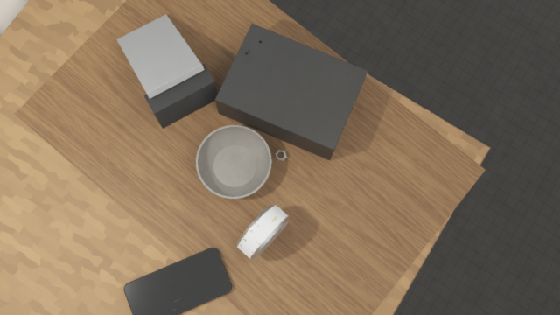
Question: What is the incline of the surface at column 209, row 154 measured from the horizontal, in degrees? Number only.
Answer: 47

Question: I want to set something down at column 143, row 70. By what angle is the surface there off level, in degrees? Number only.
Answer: 32

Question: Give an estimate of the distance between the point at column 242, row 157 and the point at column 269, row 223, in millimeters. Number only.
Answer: 145

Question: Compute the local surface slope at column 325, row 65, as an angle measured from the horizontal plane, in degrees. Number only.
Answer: 0

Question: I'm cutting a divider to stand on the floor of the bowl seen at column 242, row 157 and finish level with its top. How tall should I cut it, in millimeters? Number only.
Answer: 32

